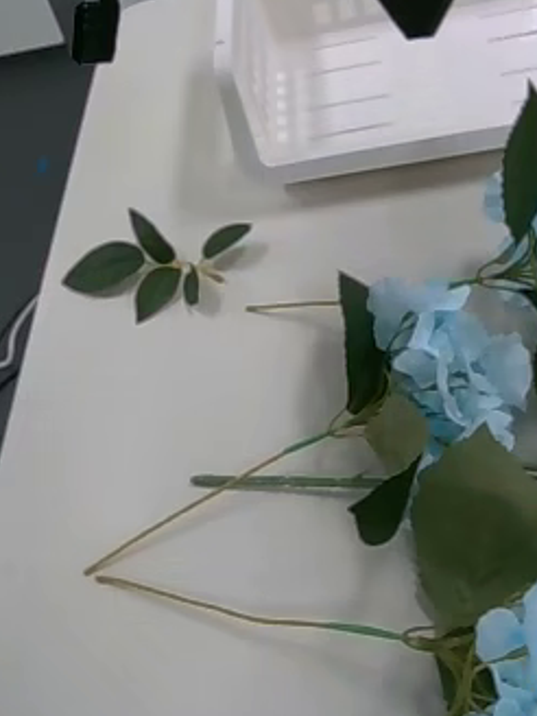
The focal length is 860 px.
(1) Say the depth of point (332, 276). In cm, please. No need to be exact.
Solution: 65 centimeters.
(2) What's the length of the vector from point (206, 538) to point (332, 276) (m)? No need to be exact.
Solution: 0.23 meters.
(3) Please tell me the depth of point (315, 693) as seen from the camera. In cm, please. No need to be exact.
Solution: 45 centimeters.
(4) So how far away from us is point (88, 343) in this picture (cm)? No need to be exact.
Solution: 66 centimeters.
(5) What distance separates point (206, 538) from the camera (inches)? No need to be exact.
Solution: 21 inches.
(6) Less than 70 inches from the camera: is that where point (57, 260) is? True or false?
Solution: True.
